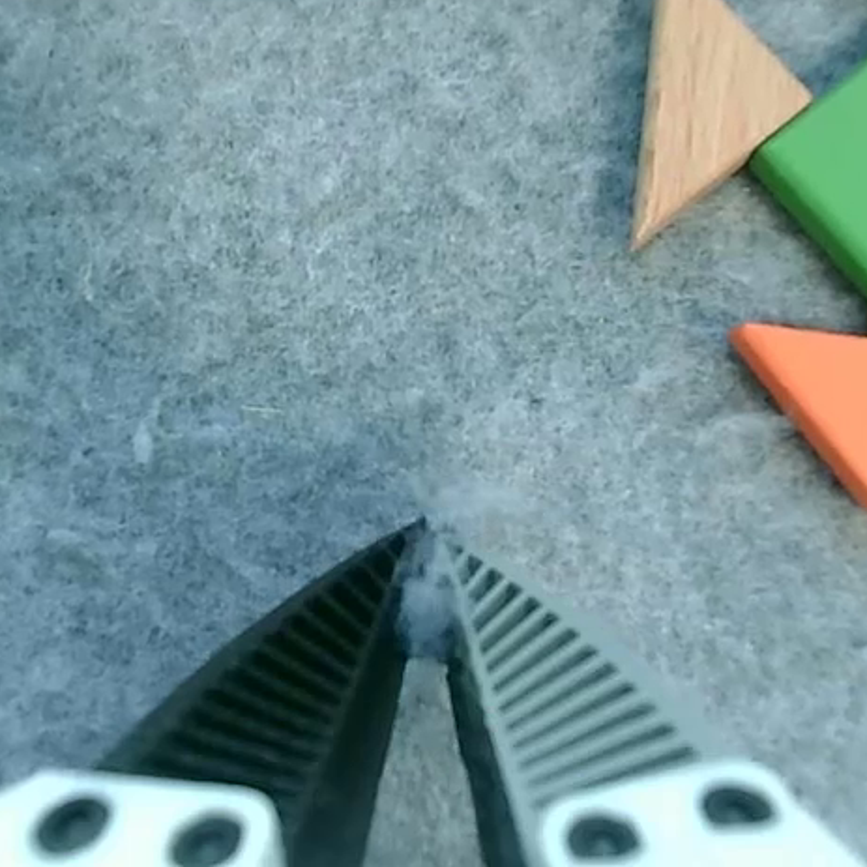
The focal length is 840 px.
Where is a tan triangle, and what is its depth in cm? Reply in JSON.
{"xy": [706, 88], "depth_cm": 12.7}
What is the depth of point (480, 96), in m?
0.140
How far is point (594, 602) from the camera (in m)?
0.130
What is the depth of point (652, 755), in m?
0.082
